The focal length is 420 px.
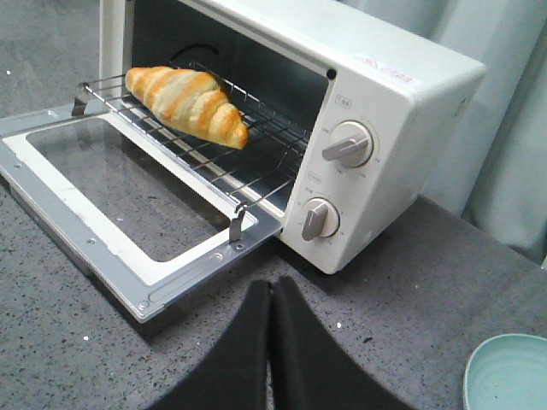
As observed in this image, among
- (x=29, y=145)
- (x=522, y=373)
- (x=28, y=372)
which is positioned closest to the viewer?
(x=28, y=372)

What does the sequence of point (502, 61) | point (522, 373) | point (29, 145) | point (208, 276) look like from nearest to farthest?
point (208, 276), point (522, 373), point (29, 145), point (502, 61)

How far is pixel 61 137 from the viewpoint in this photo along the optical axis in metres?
0.46

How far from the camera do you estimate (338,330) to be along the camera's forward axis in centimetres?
37.4

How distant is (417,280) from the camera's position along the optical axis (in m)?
0.46

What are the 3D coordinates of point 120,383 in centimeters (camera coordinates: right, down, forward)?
(-10.6, 12.8, 28.8)

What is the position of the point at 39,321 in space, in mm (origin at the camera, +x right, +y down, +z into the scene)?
(-173, 92, 308)

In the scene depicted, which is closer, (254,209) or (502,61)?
(254,209)

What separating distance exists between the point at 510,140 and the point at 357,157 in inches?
13.57

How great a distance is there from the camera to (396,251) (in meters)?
0.49

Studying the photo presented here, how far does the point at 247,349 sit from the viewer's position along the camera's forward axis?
3.06 inches

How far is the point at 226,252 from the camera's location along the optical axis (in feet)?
1.19

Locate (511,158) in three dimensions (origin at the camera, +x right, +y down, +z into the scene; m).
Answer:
(0.313, -0.050, 0.563)

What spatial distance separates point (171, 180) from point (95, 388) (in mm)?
251

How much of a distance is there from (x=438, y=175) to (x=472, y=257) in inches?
5.28

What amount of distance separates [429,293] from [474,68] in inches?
9.08

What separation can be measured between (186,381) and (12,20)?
0.89 meters

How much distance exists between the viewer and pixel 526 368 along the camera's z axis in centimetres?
38.5

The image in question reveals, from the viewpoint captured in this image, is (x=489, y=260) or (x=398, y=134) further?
(x=489, y=260)

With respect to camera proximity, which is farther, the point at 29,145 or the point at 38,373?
the point at 29,145

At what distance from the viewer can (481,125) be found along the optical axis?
0.55 metres

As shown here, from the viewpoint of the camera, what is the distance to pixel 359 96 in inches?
12.31

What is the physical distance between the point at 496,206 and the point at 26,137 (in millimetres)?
589
